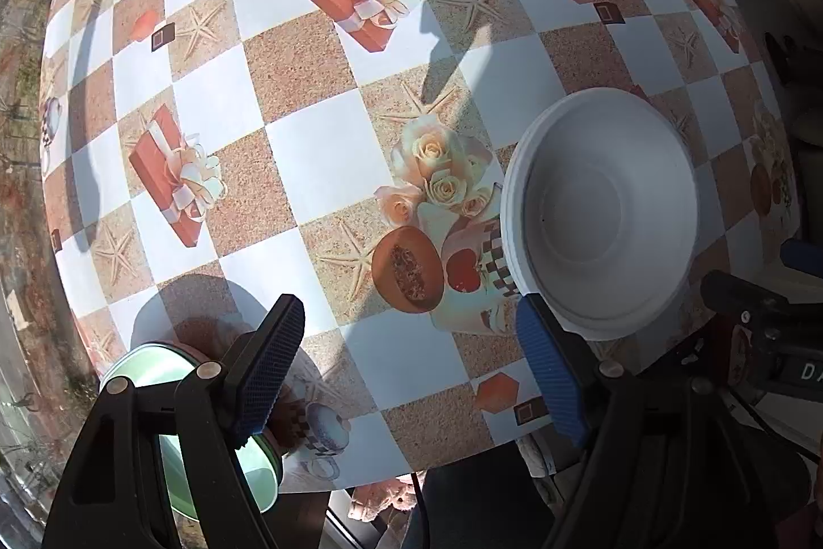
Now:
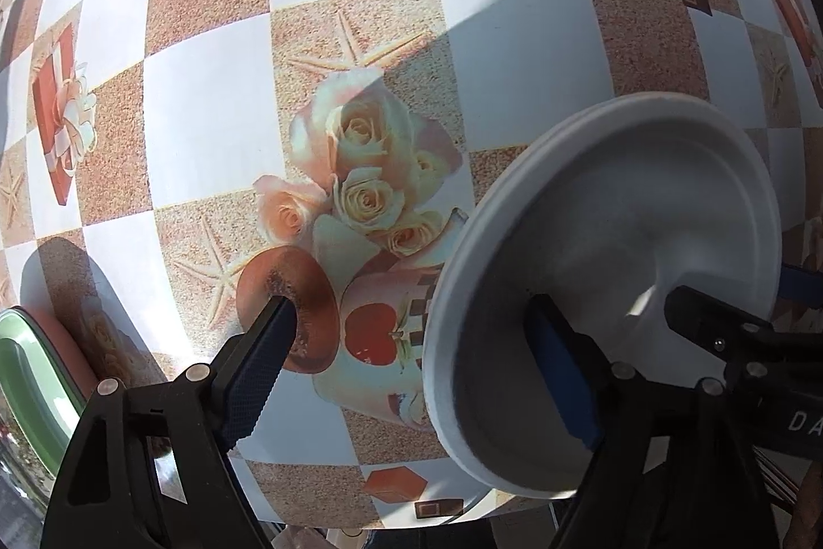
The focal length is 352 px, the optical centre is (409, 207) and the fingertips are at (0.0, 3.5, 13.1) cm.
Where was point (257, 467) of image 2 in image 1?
[390, 414]
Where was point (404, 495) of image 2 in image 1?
[505, 401]
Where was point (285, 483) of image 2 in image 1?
[414, 422]
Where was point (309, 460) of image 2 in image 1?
[431, 391]
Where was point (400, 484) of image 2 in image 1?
[500, 390]
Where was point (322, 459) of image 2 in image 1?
[441, 386]
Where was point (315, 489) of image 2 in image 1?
[438, 419]
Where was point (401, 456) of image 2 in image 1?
[497, 363]
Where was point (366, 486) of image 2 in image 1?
[477, 401]
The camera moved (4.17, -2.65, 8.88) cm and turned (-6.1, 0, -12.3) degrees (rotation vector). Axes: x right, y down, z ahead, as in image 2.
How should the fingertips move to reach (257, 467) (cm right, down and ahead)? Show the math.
Same point in image 1: (390, 414)
Lens distortion: too large to triangulate
Depth ≈ 13.7 cm
Right of the camera ≈ -8.2 cm
Down from the camera ≈ 14.0 cm
Offset = (right, down, depth) - fingertips = (-8.2, 14.0, 13.7) - (0.0, 3.5, 13.1) = (-8.2, 10.5, 0.6) cm
Between the fingers? no
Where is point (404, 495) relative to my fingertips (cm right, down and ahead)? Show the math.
Same point in image 1: (505, 401)
Lens distortion: too large to triangulate
Depth ≈ 13.9 cm
Right of the camera ≈ -0.3 cm
Down from the camera ≈ 15.2 cm
Offset = (right, down, depth) - fingertips = (-0.3, 15.2, 13.9) - (0.0, 3.5, 13.1) = (-0.3, 11.7, 0.8) cm
Between the fingers? no
